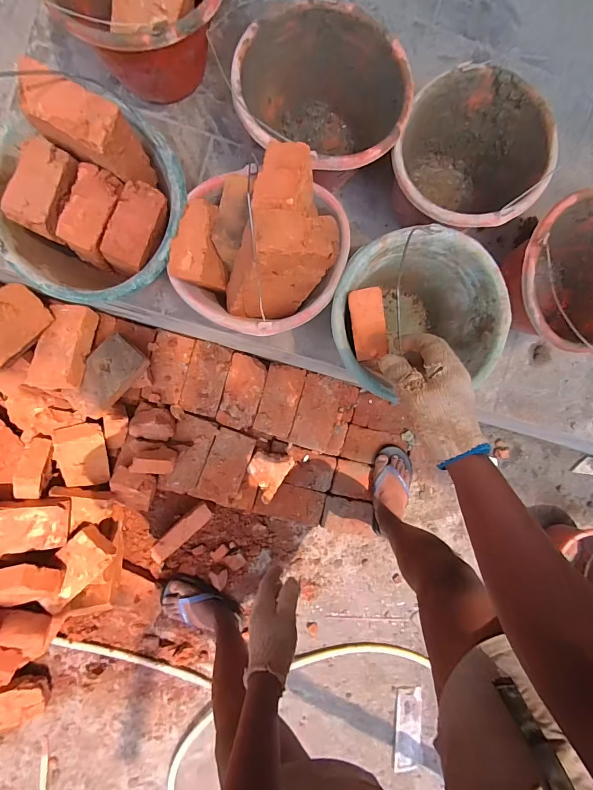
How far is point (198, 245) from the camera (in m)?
0.495
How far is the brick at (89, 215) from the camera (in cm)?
49.6
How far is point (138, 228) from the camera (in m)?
0.474
